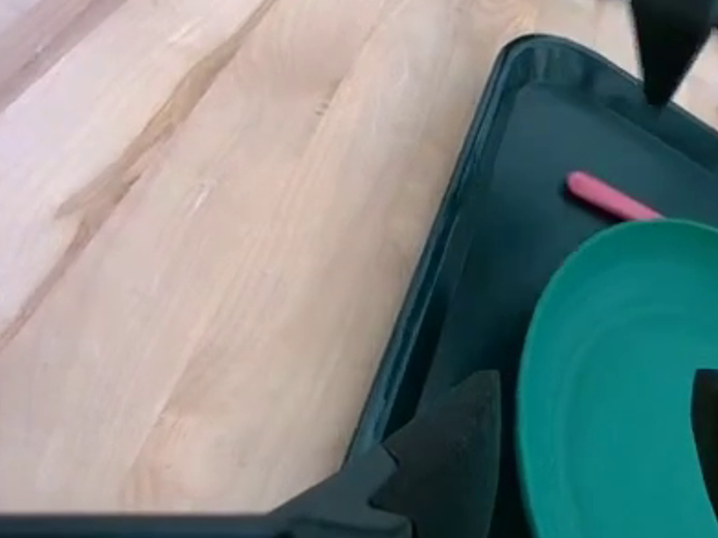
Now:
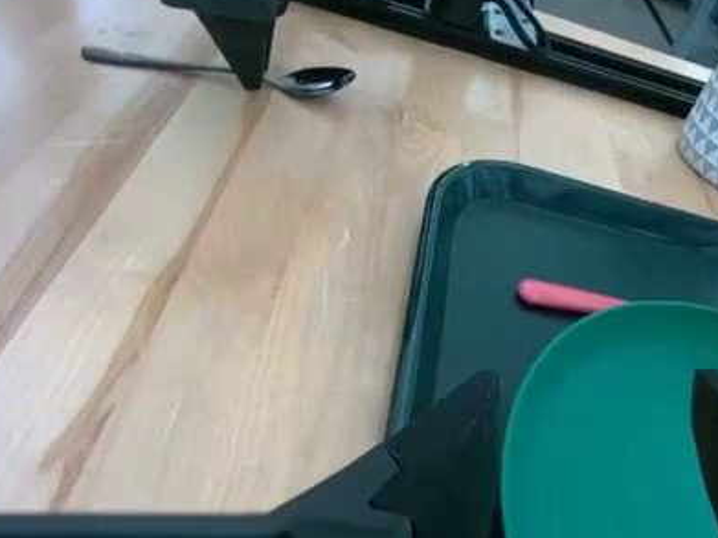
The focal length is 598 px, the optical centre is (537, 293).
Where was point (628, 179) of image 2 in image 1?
[697, 103]
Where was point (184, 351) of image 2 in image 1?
[220, 141]
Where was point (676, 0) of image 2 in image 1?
out of view
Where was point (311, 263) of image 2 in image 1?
[364, 91]
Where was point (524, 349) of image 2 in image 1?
[560, 239]
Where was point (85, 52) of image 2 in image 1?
out of view
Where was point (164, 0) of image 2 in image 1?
out of view
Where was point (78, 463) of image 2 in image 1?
[95, 220]
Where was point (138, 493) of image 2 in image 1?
[153, 266]
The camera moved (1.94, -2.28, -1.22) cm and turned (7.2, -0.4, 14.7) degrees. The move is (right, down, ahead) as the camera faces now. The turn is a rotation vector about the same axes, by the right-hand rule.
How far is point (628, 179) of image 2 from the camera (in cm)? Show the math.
In image 1: (697, 103)
Lens distortion: small
Without the rotation = (697, 103) rotated by (-7.2, 0.4, -14.7) degrees = (653, 149)
Parallax in y = 149 - 179 = -30 px
Pixels from centre = 149 - 293 = -144 px
Depth = (focal length * move down - pixels from centre * move ahead) / parallax = (598 * (-2.28) - (-144) * (-1.22)) / (-30) = (-1363.44 - 175.68) / (-30) = -1539.12 / (-30) = 51.3 cm
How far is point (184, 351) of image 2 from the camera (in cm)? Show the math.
In image 1: (220, 141)
Lens distortion: small
Without the rotation = (220, 141) rotated by (-7.2, 0.4, -14.7) degrees = (212, 301)
Parallax in y = 301 - 351 = -50 px
Pixels from centre = 301 - 293 = 8 px
Depth = (focal length * move down - pixels from centre * move ahead) / parallax = (598 * (-2.28) - 8 * (-1.22)) / (-50) = (-1363.44 - (-9.76)) / (-50) = -1353.68 / (-50) = 27.1 cm
